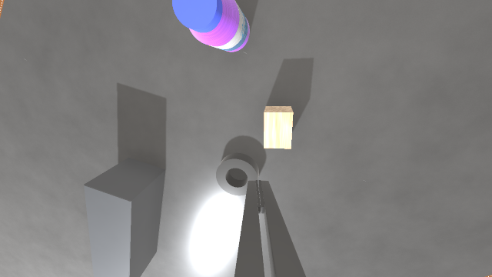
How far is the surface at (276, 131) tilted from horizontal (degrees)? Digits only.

0

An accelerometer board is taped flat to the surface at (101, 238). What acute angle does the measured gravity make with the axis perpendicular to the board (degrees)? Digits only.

0

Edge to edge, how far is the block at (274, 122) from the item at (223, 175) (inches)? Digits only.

1.5

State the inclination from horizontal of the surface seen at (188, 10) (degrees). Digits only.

0

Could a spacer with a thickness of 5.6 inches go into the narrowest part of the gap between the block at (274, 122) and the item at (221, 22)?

No.

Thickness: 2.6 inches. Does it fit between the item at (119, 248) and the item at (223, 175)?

Yes.

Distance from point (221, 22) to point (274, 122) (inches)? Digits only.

4.3

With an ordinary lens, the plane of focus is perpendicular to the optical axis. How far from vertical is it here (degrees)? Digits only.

67

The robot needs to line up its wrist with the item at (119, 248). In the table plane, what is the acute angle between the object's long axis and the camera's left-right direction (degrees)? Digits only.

75

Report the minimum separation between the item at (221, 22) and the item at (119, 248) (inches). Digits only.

8.0

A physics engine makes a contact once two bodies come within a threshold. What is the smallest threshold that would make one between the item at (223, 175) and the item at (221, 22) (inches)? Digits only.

5.2

